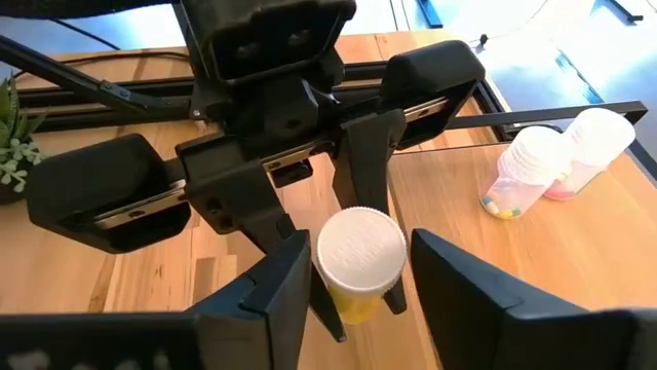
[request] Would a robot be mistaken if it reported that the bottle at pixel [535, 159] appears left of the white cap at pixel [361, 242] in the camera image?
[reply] yes
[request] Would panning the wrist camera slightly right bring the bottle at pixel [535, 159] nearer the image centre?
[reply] yes
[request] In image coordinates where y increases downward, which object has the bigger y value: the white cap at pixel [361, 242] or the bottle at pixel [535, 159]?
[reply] the white cap
